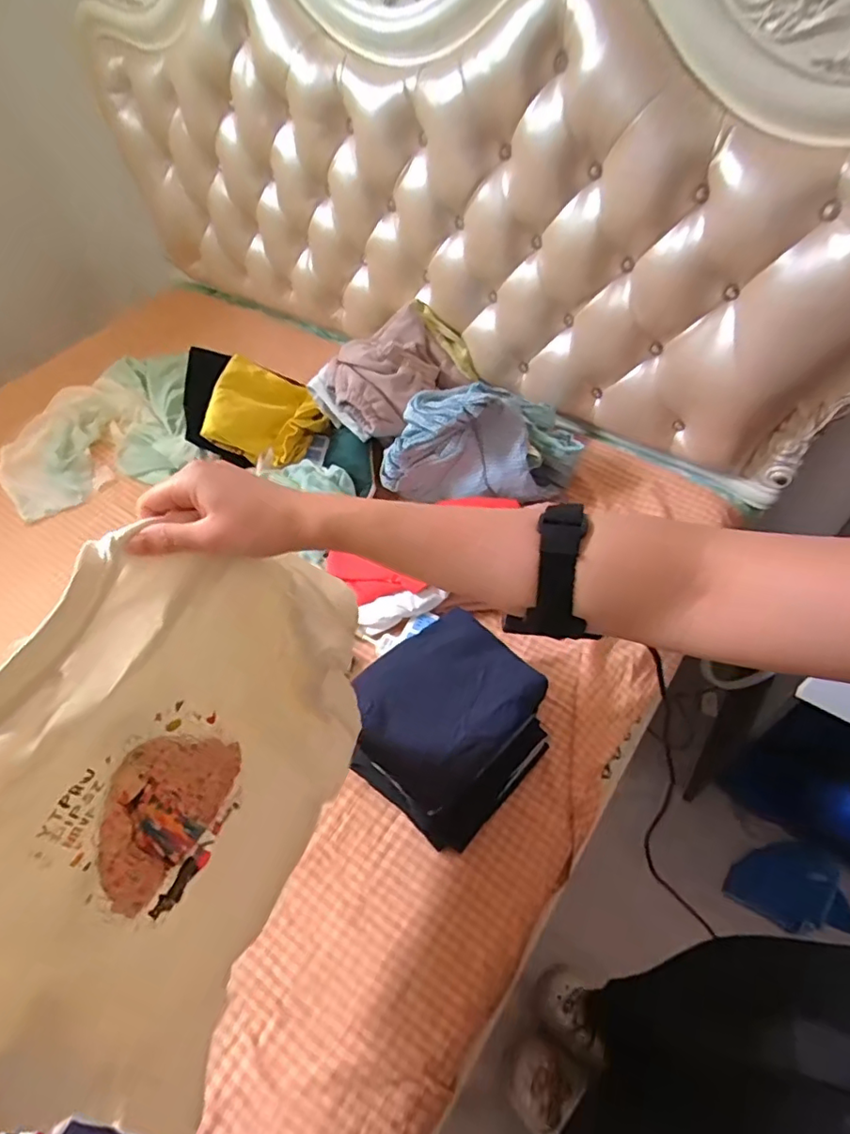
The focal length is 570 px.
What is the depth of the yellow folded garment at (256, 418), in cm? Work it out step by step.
Edges: (218, 378), (324, 432)
Physical size ≈ 26.7 cm
Size in the image = √((324 - 218)² + (432 - 378)²) = 119 px
Depth = focal length · physical size / size in the image = 570 · 26.7 / 119 = 127.9 cm
